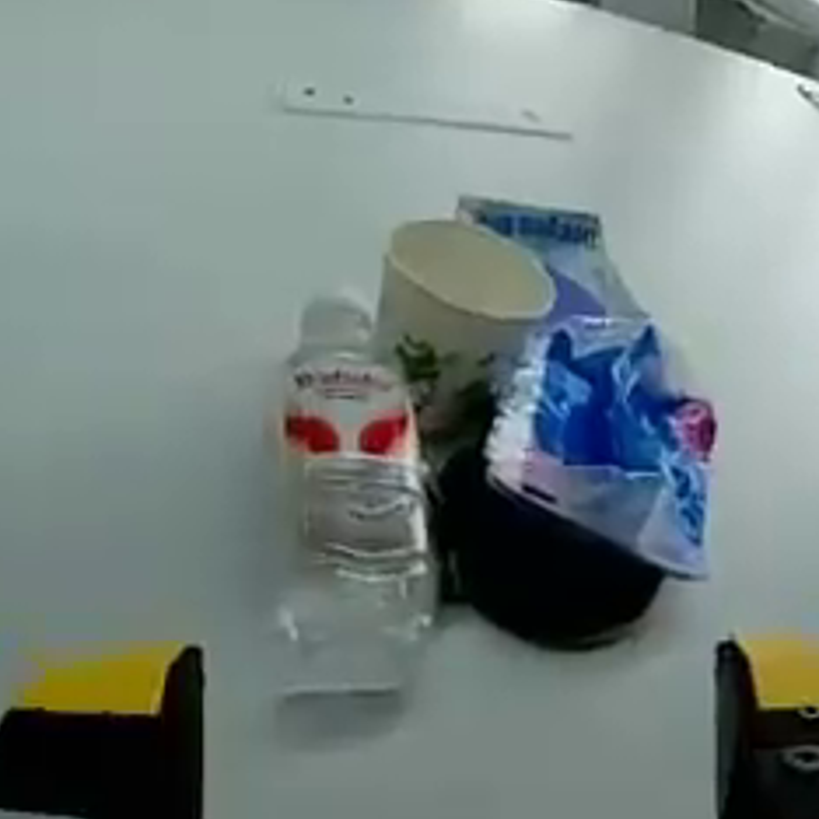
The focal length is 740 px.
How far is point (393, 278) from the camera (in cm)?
29.2
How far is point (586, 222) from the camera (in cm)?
49.6
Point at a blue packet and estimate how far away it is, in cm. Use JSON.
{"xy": [596, 439], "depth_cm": 30.7}
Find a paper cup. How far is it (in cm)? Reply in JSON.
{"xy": [474, 330], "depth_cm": 29.0}
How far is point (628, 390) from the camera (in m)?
0.327
